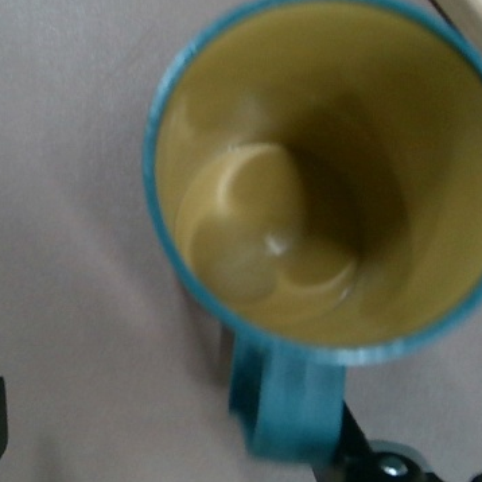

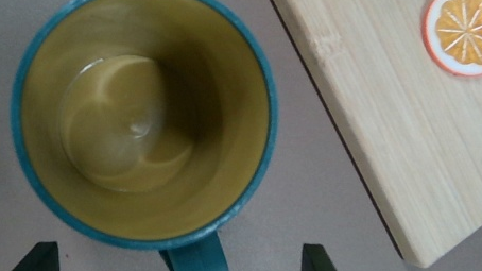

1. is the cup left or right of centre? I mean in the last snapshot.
left
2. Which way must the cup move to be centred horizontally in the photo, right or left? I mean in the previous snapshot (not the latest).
left
